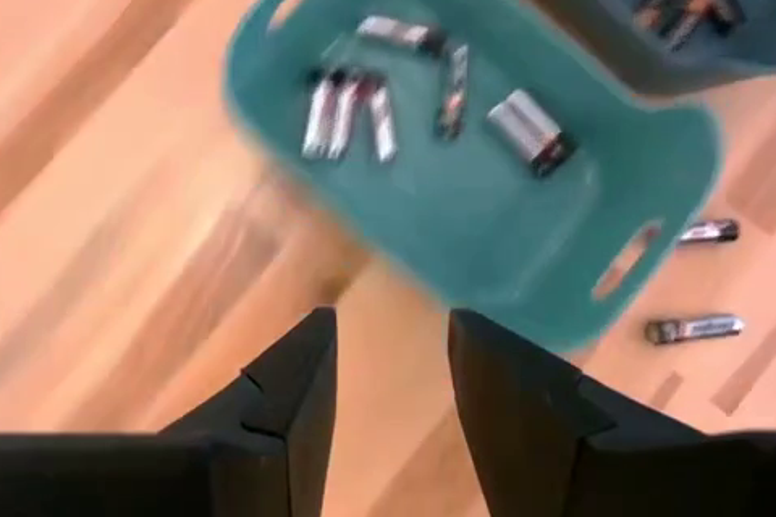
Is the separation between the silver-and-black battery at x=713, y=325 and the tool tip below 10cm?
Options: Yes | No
No
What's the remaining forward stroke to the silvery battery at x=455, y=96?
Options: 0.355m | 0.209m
0.209m
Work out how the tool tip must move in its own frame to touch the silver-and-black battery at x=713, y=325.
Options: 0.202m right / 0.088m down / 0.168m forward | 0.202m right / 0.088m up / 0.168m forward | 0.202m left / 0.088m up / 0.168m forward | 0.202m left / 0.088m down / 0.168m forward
0.202m right / 0.088m down / 0.168m forward
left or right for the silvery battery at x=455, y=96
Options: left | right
right
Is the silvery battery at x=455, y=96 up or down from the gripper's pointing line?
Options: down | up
up
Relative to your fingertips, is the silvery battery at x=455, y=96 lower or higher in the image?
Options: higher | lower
higher
